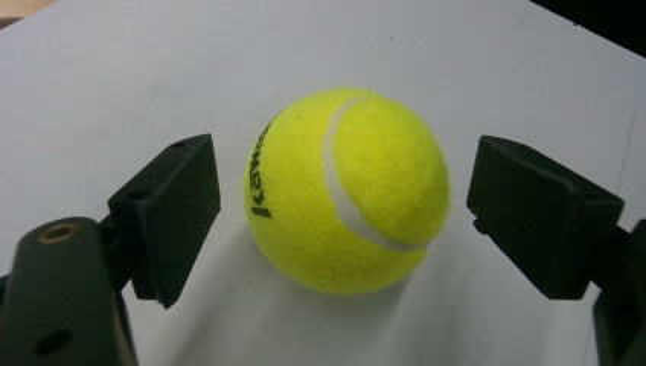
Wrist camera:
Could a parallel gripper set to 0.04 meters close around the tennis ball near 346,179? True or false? false
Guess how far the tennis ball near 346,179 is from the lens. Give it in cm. 8
